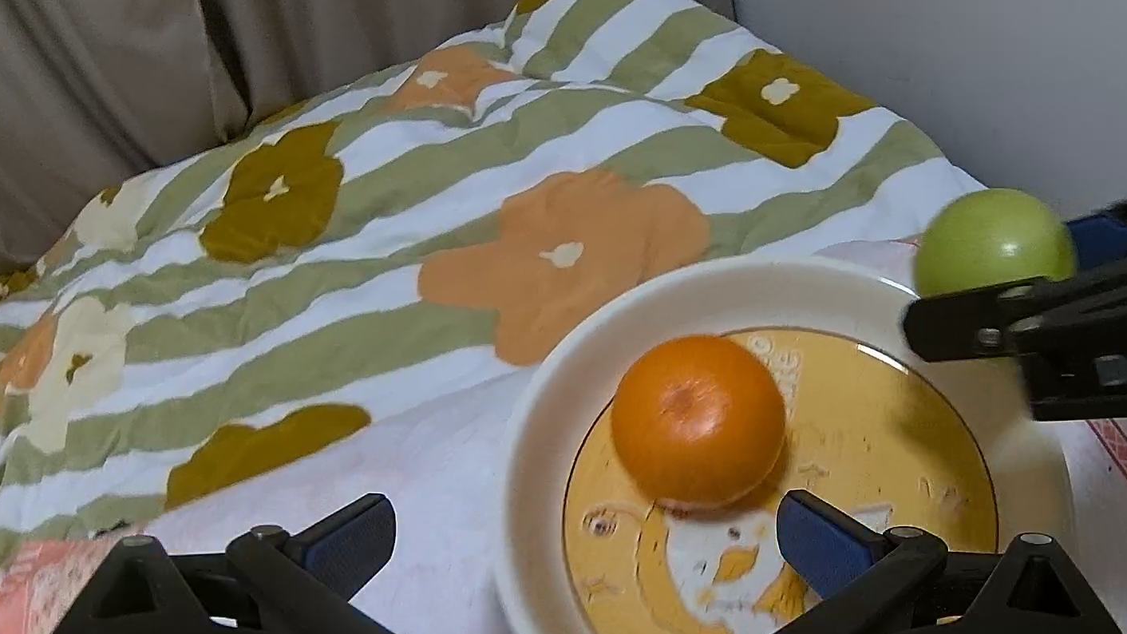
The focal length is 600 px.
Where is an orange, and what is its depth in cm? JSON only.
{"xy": [697, 418], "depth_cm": 18.1}
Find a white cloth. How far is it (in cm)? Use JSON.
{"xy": [436, 472], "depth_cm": 23.9}
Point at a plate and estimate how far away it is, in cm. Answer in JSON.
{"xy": [552, 368], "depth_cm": 21.9}
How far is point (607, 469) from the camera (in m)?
0.22
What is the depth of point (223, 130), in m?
0.88
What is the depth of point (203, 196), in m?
0.79
